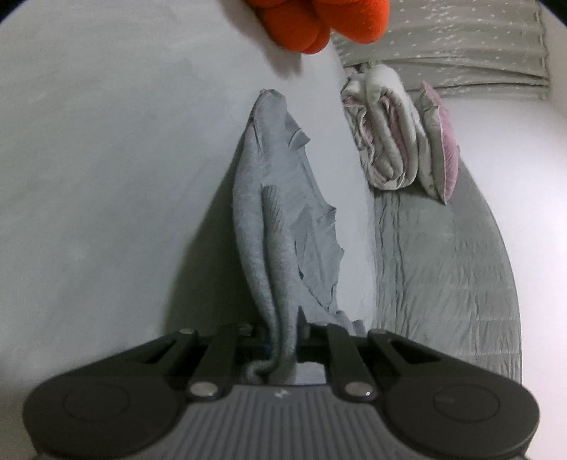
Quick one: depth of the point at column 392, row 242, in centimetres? 101.4 cm.
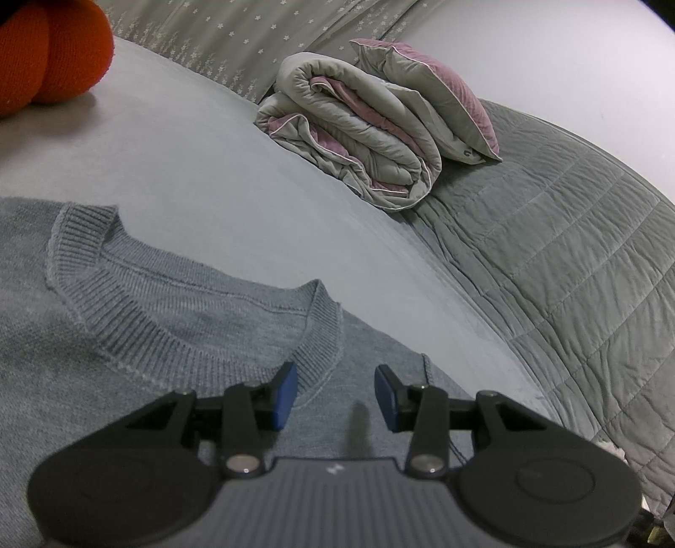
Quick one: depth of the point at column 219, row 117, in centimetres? 46.3 cm.
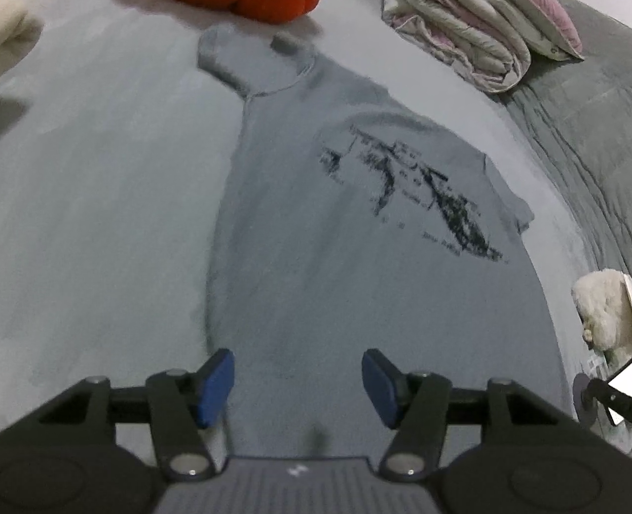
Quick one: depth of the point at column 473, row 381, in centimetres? 28.0 cm.
